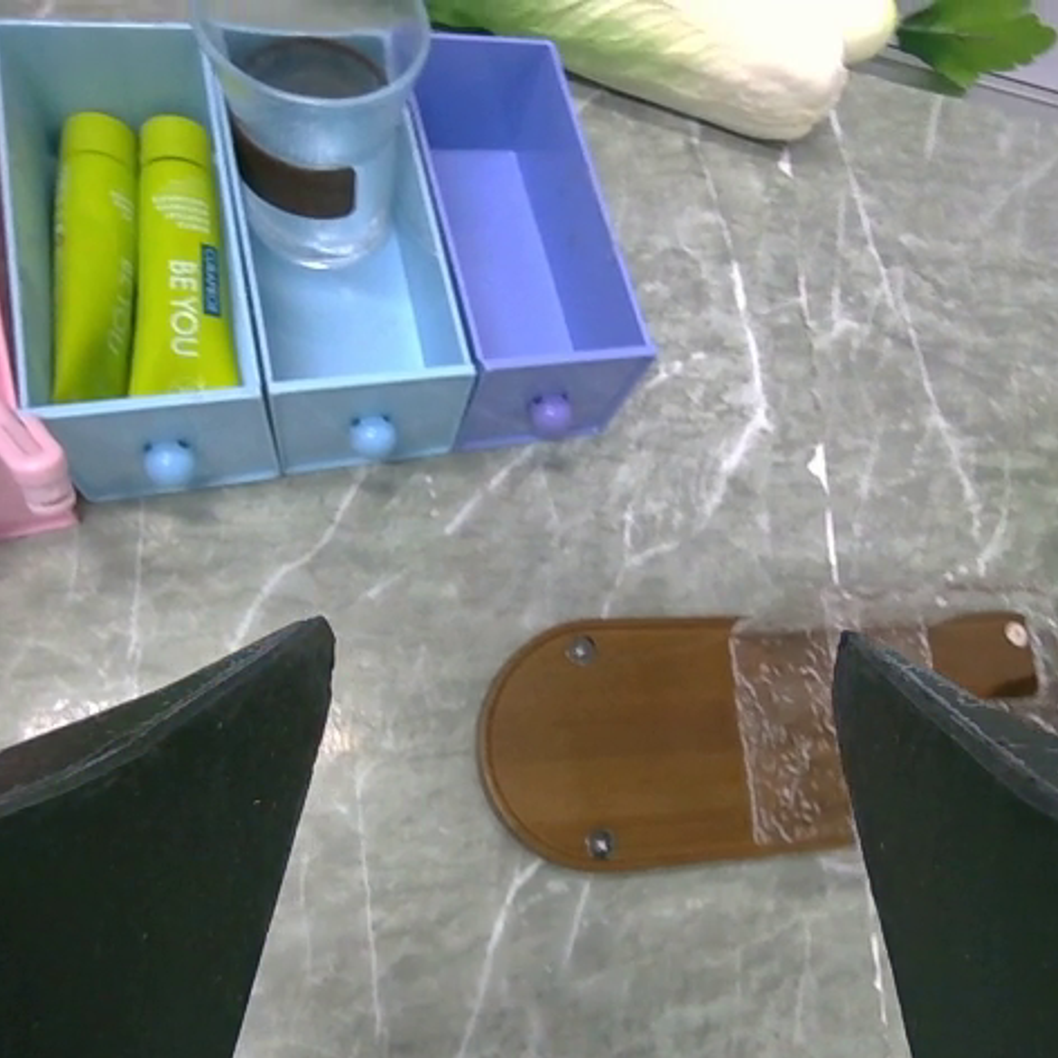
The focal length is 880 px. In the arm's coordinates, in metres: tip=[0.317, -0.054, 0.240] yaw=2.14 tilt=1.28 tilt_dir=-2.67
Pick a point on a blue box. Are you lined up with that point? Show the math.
Blue box: at (366, 382)
Where the gripper would land if lowered vertically: (428, 787)
Offset right in the picture: about -0.044 m
Offset up in the picture: about 0.128 m
Picture right, in the arm's axes = (cos(yaw), sin(yaw)) = (cos(2.14), sin(2.14)) = (-0.539, 0.842)
Picture up, in the arm's axes = (-sin(yaw), cos(yaw)) = (-0.842, -0.539)
Move = offset right * picture right + offset up * picture up = -0.044 * (-0.539, 0.842) + 0.128 * (-0.842, -0.539) = (-0.084, -0.106) m
New position = tip + move = (0.317, -0.054) + (-0.084, -0.106) = (0.233, -0.160) m
Length of the move = sqrt((-0.084)^2 + (-0.106)^2) = 0.135 m
Lined up (within 0.02 m)? 0.135 >= 0.02, so no
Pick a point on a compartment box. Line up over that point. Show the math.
Compartment box: at (137, 447)
Where the gripper would land if lowered vertically: (428, 787)
Offset right in the picture: about -0.120 m
Offset up in the picture: about 0.106 m
Picture right, in the arm's axes = (cos(yaw), sin(yaw)) = (cos(2.14), sin(2.14)) = (-0.539, 0.842)
Picture up, in the arm's axes = (-sin(yaw), cos(yaw)) = (-0.842, -0.539)
Move = offset right * picture right + offset up * picture up = -0.120 * (-0.539, 0.842) + 0.106 * (-0.842, -0.539) = (-0.025, -0.158) m
New position = tip + move = (0.317, -0.054) + (-0.025, -0.158) = (0.292, -0.212) m
Length of the move = sqrt((-0.025)^2 + (-0.158)^2) = 0.160 m
Already lined up (within 0.02 m)? 0.160 >= 0.02, so no
